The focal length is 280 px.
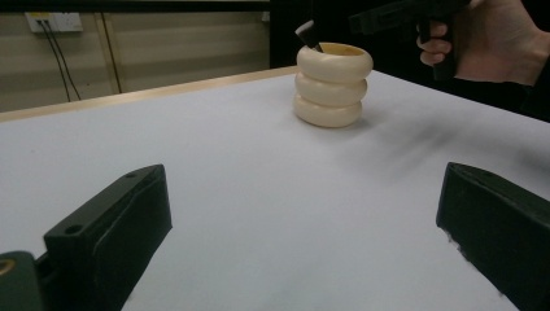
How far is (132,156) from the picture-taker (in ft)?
1.00

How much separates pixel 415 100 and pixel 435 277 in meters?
0.39

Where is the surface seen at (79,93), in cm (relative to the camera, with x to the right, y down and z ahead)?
(-90.9, -28.6, 130.4)

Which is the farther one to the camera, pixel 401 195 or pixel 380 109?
pixel 380 109

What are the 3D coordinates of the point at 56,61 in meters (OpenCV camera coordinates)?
(-0.931, -0.401, 1.192)

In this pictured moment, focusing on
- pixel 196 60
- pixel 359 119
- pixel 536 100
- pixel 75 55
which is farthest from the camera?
pixel 196 60

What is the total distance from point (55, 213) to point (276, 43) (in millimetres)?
1393

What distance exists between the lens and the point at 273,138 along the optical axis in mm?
361

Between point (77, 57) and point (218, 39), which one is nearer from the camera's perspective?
point (77, 57)

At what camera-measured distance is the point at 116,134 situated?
0.34 m

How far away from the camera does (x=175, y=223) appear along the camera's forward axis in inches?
8.98

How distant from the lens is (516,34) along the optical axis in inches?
11.86

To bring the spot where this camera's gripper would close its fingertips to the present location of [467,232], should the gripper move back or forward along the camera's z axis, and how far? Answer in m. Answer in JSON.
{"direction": "back", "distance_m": 0.031}

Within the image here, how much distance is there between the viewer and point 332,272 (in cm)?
20.0

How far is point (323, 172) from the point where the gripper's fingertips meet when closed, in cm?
19.5

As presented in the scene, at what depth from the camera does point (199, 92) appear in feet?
1.56

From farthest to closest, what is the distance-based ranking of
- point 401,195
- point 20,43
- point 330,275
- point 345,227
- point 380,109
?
point 20,43, point 380,109, point 401,195, point 345,227, point 330,275

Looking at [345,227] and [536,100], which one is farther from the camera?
[536,100]

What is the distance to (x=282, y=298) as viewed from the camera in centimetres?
18.1

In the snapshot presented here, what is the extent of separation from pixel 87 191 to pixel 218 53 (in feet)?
5.07

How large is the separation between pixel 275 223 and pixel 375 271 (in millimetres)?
84

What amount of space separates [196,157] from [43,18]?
127.6cm

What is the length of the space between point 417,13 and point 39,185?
1.324 feet

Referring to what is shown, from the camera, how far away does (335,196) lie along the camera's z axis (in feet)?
0.89

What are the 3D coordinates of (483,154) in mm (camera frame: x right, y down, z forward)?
(272, 0, 362)

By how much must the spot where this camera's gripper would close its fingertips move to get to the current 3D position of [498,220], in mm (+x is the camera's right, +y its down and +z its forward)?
(48, 10, -40)

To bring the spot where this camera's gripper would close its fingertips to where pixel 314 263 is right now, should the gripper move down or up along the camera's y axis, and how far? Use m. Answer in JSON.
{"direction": "down", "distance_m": 0.073}
